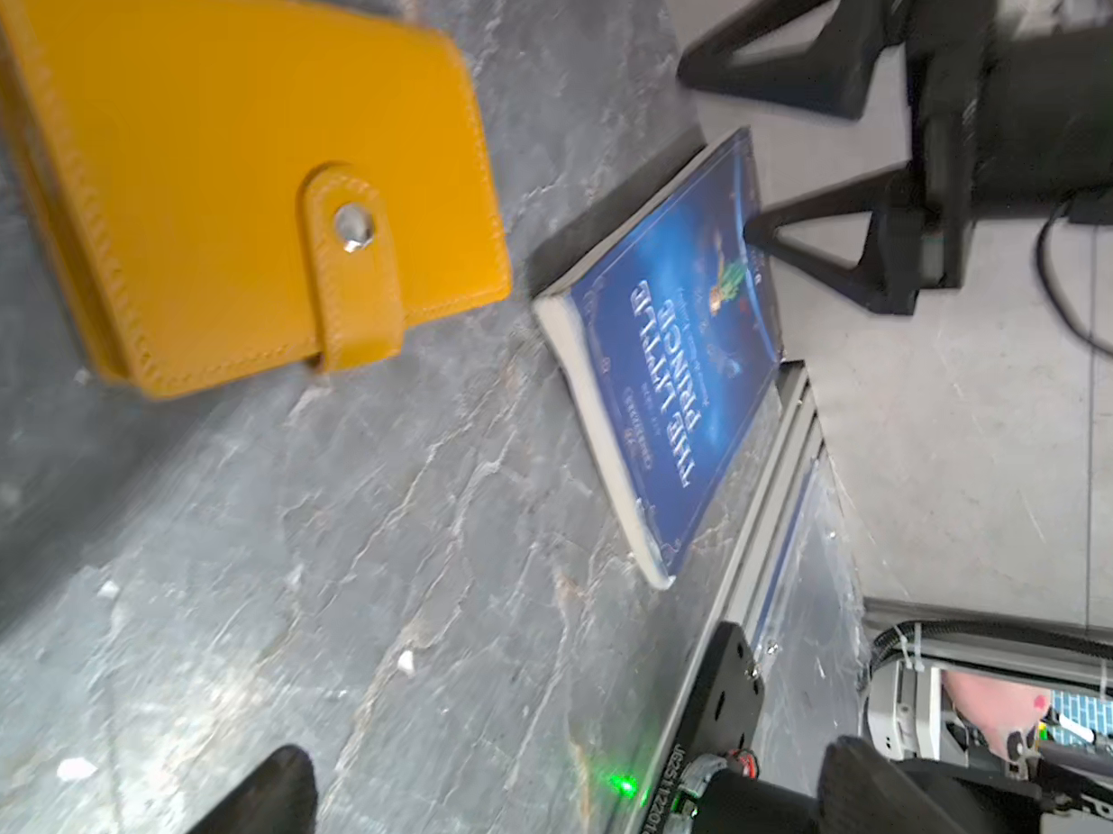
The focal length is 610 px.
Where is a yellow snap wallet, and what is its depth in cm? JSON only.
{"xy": [232, 170], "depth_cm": 12.9}
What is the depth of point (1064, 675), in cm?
50.5
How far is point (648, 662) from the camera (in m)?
0.294
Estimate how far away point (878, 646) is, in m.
0.585
